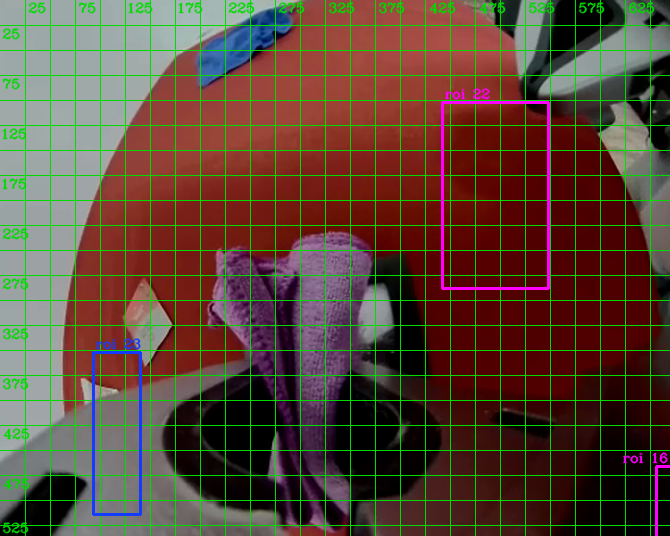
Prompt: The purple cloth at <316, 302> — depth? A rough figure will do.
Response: 87 millimeters

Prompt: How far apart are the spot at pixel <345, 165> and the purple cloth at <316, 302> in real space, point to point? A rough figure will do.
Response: 130 millimeters

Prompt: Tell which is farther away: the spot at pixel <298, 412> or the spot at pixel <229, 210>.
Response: The spot at pixel <229, 210>

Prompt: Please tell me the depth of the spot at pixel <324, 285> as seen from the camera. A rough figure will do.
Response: 89 millimeters

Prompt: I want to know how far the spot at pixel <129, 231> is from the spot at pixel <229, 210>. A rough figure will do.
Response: 173 millimeters

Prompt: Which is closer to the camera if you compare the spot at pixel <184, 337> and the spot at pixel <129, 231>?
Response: The spot at pixel <184, 337>

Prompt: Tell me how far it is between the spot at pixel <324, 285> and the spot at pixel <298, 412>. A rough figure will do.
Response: 52 millimeters

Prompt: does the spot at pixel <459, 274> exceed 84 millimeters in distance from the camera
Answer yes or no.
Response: Yes

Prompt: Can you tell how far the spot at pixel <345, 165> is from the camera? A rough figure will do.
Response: 167 millimeters

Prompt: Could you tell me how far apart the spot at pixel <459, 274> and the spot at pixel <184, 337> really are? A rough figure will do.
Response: 221 millimeters

